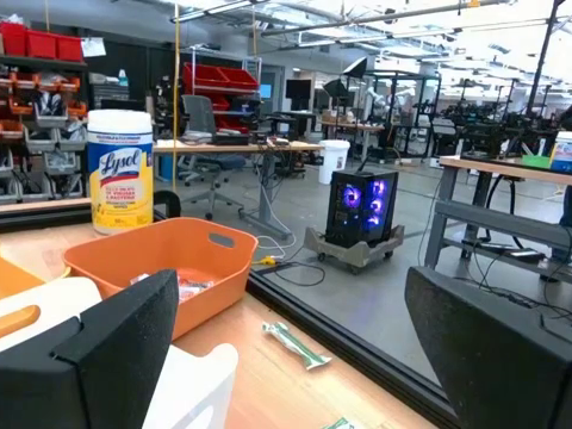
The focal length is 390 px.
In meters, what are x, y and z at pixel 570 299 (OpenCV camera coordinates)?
(1.687, 0.509, 2.435)

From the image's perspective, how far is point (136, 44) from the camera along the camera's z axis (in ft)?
12.521

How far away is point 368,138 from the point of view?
518.3 cm

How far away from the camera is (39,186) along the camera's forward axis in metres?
1.914

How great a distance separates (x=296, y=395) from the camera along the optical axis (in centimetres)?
34.3

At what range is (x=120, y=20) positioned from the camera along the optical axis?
4.096 metres

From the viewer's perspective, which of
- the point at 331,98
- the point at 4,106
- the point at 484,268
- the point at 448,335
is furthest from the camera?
the point at 331,98

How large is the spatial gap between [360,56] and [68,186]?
4.616m

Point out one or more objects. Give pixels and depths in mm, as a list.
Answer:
- lit computer case [365, 204]: 2487 mm

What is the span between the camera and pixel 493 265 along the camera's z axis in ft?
9.289

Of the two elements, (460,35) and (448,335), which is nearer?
(448,335)

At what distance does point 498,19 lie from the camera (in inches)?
191.72

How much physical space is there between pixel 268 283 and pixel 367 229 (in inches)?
84.15

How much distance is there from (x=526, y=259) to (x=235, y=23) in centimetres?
433.3

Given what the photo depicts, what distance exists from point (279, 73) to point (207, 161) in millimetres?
2525

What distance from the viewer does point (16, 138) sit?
1.777 m

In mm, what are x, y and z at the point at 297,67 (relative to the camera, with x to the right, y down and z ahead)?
(145, -2040, 5387)

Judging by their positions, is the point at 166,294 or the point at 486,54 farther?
the point at 486,54
